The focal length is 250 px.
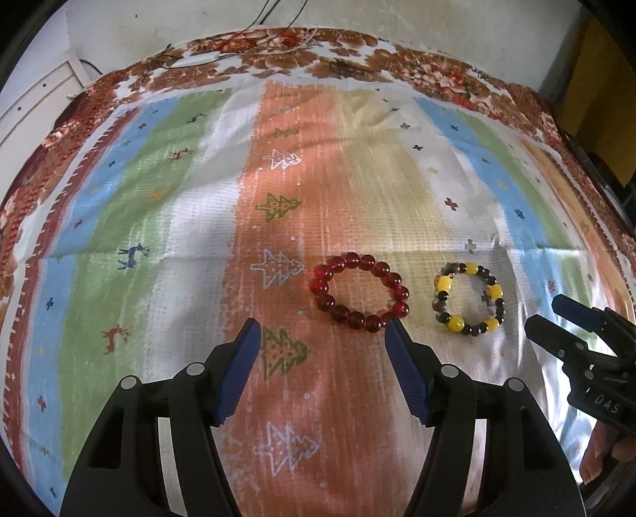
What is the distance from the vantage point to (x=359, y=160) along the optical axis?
0.897 feet

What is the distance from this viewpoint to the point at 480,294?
0.642 feet

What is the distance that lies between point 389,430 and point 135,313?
21.3 centimetres

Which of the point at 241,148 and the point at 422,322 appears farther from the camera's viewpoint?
the point at 241,148

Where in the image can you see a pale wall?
(397, 20)

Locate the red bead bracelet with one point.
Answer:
(359, 296)

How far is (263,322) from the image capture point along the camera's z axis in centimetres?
16.9

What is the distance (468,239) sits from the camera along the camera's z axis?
225 mm

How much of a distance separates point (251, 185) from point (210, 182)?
0.047 meters

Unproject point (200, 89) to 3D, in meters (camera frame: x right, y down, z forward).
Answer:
(-0.259, -0.369, 0.375)

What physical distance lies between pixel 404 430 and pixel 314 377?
0.078 meters

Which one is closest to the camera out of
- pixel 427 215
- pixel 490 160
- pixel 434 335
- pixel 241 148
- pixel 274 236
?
pixel 434 335

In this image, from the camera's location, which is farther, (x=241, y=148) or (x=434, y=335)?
(x=241, y=148)

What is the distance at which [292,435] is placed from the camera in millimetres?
130

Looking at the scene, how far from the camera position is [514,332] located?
178 mm

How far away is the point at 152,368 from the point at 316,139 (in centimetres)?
30.6

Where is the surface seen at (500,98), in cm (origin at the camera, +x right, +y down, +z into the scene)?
(63.1, -58.1, 54.0)

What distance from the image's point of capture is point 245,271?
7.44 inches

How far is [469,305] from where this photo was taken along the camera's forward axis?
0.189 metres
